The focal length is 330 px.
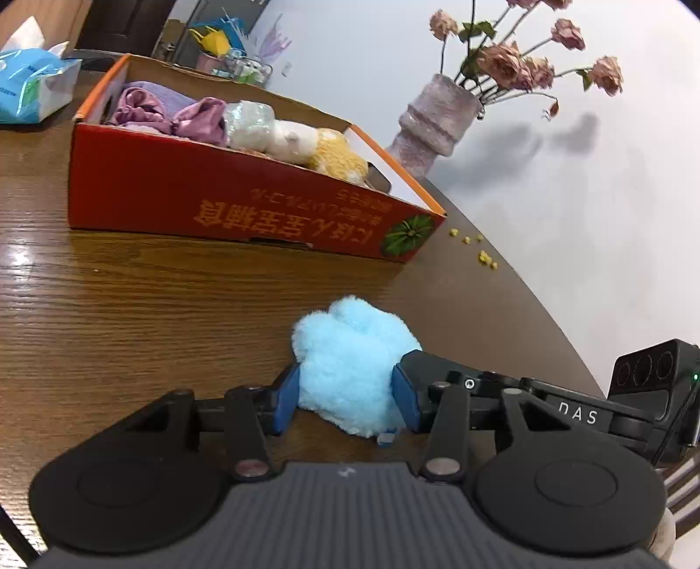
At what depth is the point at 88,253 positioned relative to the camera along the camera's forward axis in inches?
5.61

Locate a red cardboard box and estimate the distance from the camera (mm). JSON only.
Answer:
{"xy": [219, 205], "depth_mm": 188}

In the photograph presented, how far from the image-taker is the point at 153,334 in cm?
14.1

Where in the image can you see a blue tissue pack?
(31,83)

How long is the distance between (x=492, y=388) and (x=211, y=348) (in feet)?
0.463

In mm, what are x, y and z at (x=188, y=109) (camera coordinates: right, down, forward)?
(-135, -154, 220)

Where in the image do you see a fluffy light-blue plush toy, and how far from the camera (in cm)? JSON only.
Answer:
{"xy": [354, 345], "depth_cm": 16.6}

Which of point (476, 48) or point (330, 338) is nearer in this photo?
point (330, 338)

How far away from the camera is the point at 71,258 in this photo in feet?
0.436

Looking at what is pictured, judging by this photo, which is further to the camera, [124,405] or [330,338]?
[330,338]

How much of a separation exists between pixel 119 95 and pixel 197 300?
0.815 feet

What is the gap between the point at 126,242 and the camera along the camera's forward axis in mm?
164

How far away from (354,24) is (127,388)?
160.5 cm

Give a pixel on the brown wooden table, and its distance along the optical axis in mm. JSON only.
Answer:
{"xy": [131, 306], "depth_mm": 142}

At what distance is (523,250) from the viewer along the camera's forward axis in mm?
668

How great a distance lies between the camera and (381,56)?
1.005m

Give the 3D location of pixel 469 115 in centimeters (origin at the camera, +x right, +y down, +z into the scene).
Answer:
(24.0, -35.2, 55.4)

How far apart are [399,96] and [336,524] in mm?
1155

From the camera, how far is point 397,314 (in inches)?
10.78

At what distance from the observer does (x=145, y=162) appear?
0.459ft

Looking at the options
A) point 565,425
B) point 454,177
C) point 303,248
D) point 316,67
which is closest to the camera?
point 565,425
